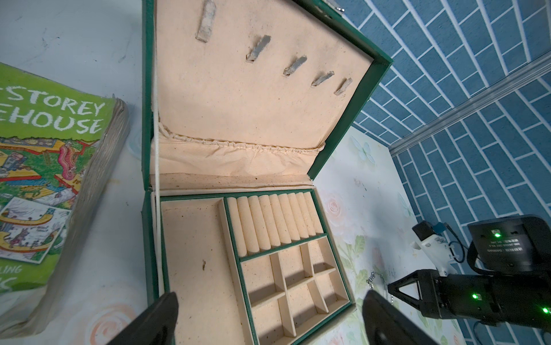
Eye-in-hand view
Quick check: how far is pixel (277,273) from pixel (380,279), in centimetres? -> Looks like 30.4 cm.
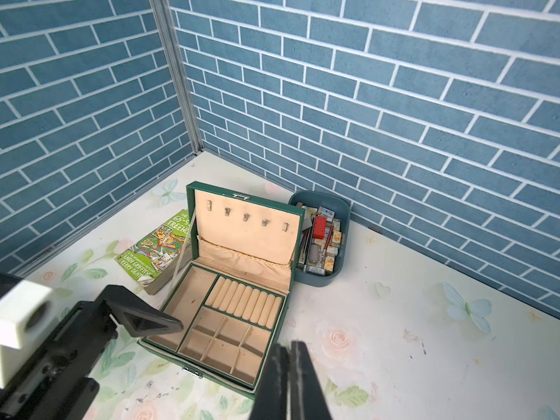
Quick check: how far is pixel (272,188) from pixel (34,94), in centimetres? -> Looks like 59.4 cm.
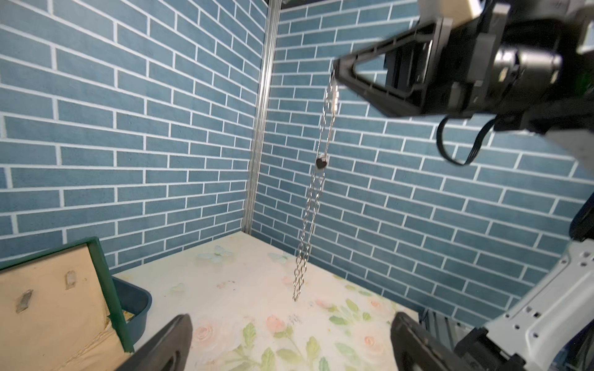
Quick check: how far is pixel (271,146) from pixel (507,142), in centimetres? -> Looks like 70.8 cm.
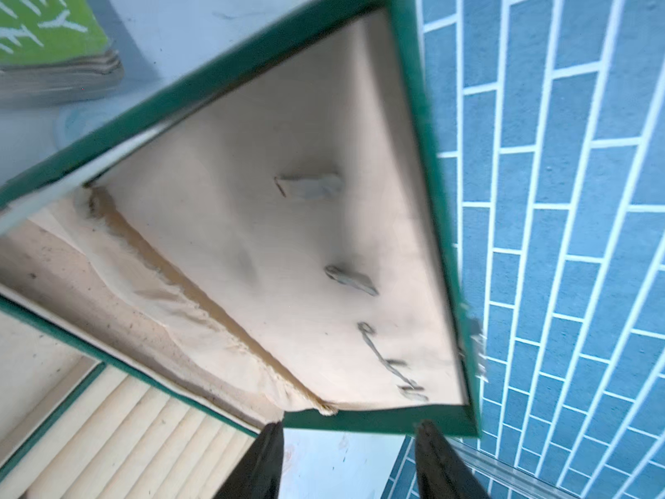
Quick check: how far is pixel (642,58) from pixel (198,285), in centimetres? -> Looks like 34.7 cm.
